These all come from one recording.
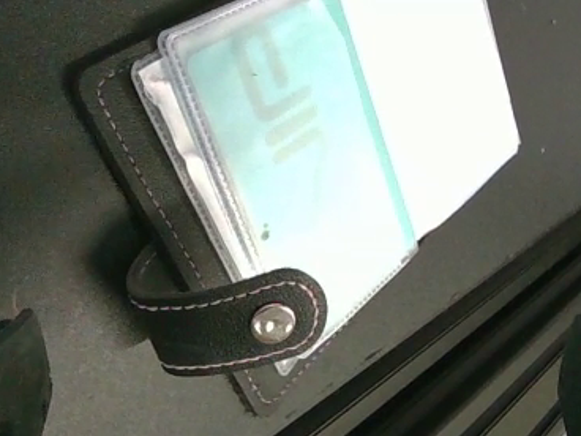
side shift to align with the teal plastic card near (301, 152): Left by 0.2 cm.
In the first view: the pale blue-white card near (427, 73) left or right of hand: Right.
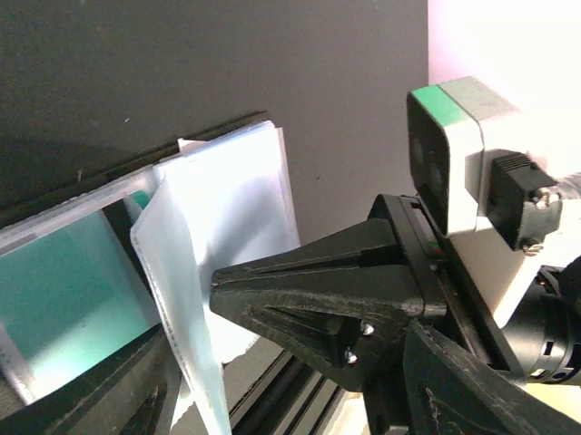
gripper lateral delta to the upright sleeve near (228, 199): Left by 2.9 cm.
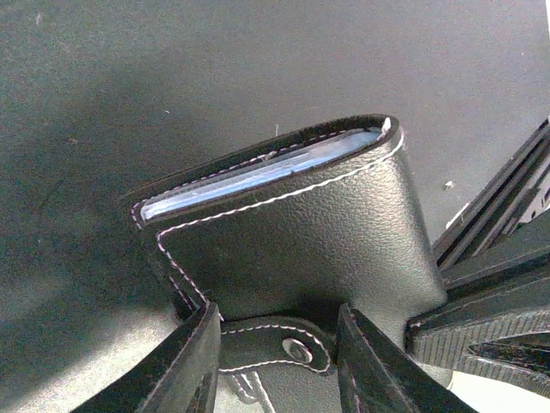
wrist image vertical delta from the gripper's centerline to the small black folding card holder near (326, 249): Up by 2.7 cm.
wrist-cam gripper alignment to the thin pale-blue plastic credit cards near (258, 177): Left by 0.5 cm, up by 4.3 cm.
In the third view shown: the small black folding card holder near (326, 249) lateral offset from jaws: Right by 1.2 cm.
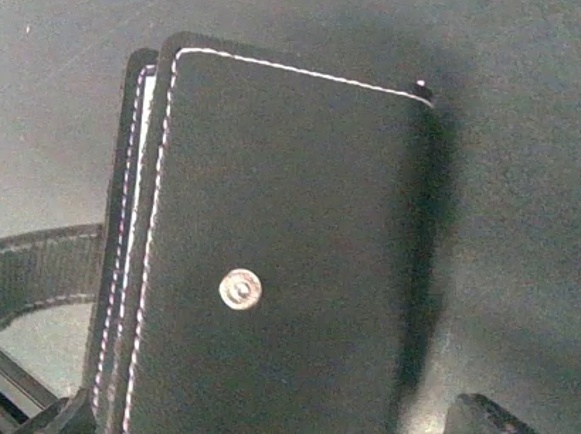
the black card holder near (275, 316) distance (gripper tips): 3.1 cm.
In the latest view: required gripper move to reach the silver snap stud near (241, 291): Left by 0.6 cm, up by 0.7 cm, forward by 3.1 cm.
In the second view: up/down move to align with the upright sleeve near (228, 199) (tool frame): Up by 1.2 cm.
